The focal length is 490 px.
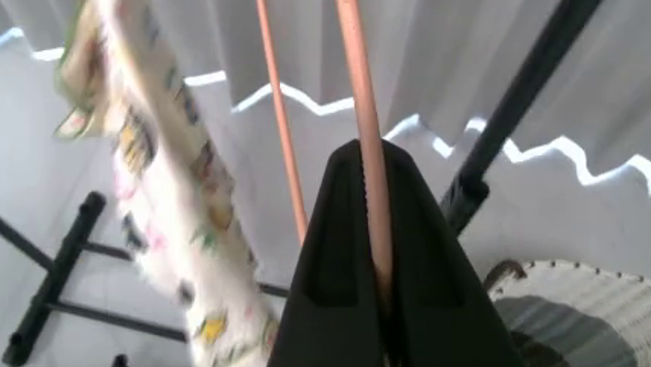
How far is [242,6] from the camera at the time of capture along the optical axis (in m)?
1.08

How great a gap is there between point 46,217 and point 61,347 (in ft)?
1.03

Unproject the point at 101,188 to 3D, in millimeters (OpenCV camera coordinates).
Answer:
(-550, 10, 1203)

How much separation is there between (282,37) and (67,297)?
762 millimetres

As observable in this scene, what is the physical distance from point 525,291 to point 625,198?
0.68 m

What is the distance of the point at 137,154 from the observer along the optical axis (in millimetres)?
222

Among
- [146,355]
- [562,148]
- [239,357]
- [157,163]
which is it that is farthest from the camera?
[562,148]

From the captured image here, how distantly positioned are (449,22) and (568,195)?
0.60 m

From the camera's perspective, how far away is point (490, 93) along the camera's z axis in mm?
1155

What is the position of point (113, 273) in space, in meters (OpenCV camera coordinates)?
(-0.478, 0.201, 1.111)

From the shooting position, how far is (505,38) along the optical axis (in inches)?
39.41

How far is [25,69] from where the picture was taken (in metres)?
1.33

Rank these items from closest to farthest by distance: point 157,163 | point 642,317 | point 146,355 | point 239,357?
point 157,163 → point 239,357 → point 642,317 → point 146,355

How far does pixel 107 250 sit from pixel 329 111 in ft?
2.15

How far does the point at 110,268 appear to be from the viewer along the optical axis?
111.4 cm

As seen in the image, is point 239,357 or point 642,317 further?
point 642,317

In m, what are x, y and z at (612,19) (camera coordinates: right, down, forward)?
(0.554, -0.317, 0.924)

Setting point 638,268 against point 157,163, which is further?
point 638,268

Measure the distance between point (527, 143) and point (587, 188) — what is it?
0.649 ft

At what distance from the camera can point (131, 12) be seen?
215mm

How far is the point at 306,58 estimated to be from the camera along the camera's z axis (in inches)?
46.84

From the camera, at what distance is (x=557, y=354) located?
3.128ft

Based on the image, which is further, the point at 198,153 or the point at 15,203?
the point at 15,203
